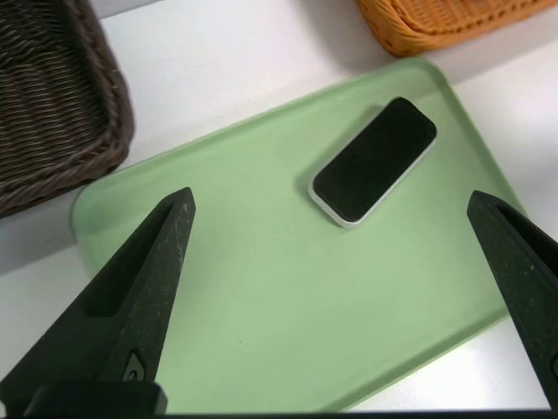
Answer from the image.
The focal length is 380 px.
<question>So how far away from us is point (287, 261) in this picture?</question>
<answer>Somewhere near 33.9 centimetres.</answer>
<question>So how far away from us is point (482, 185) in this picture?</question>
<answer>Somewhere near 36.1 centimetres.</answer>
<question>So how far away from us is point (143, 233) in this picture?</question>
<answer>Somewhere near 10.0 centimetres.</answer>
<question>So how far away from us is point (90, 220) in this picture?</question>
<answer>Somewhere near 34.4 centimetres.</answer>
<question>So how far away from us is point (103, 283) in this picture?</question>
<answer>Somewhere near 8.5 centimetres.</answer>
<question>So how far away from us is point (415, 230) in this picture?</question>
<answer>Somewhere near 34.9 centimetres.</answer>
